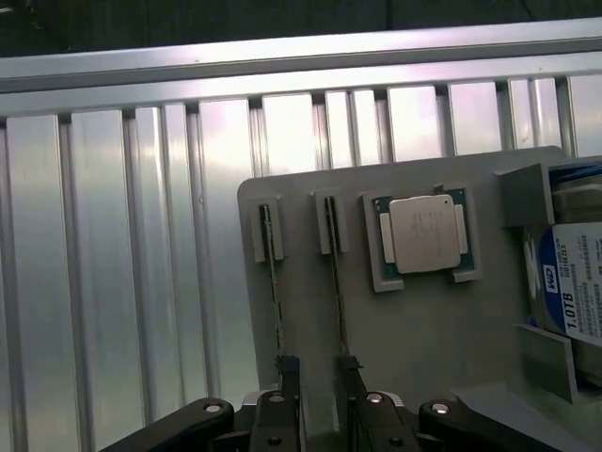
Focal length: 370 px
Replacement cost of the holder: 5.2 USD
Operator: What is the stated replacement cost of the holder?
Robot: 5.2 USD
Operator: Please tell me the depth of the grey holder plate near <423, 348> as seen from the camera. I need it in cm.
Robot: 22.2
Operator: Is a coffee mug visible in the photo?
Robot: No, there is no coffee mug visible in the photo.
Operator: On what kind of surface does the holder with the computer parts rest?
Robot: It rests on a ribbed, silver-coloured metal surface.
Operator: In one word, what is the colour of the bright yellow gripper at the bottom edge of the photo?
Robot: Black
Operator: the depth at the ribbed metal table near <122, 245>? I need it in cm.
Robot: 22.8
